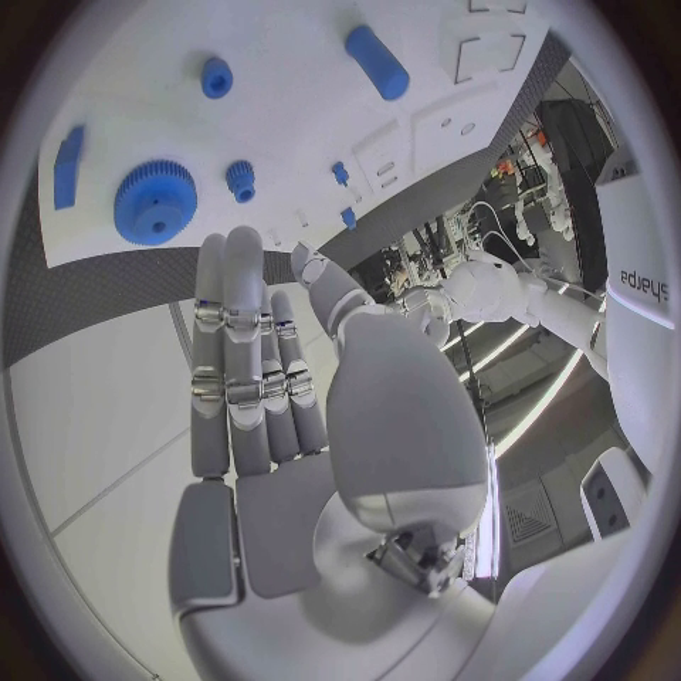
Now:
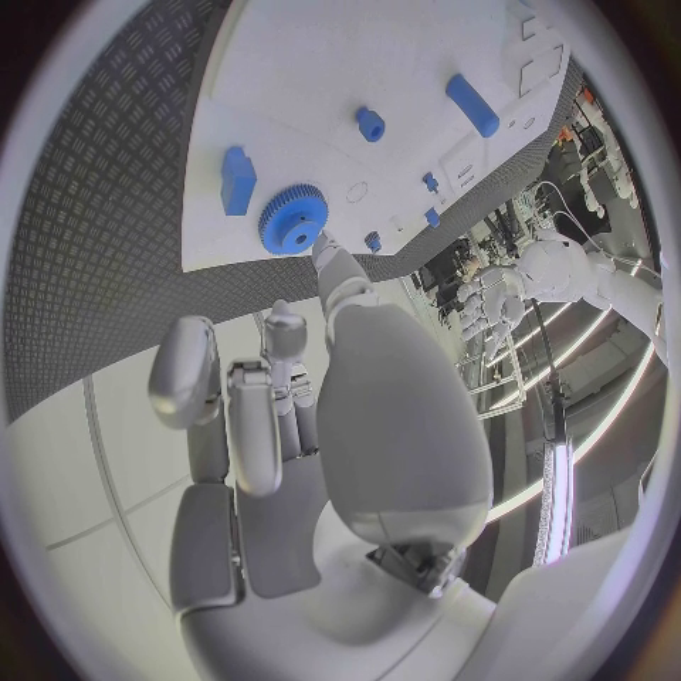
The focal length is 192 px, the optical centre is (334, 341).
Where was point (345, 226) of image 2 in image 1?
[229, 214]
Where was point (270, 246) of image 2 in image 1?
[127, 234]
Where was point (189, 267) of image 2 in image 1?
[53, 261]
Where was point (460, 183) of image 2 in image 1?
[380, 183]
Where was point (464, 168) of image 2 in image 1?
[384, 164]
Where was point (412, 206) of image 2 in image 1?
[319, 200]
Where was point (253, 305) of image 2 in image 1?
[140, 304]
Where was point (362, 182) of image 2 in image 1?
[243, 161]
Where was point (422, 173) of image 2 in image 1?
[329, 162]
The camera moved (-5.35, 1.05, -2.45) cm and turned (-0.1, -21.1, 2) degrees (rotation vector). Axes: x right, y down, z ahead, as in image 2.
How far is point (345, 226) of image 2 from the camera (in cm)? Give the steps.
Match in image 1: (229, 214)
Lens distortion: too large to triangulate
Depth ≈ 21.3 cm
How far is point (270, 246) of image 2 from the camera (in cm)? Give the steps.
Match in image 1: (127, 234)
Lens distortion: too large to triangulate
Depth ≈ 14.7 cm
